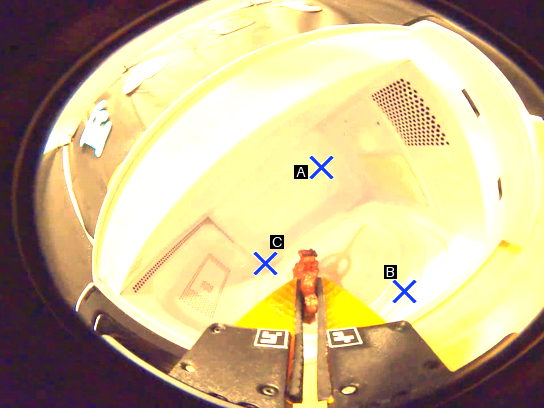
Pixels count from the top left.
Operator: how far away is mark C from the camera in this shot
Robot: 0.338 meters
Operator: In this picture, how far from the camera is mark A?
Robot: 0.299 meters
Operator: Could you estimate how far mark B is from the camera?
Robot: 0.116 meters
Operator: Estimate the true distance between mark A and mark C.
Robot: 0.231 meters
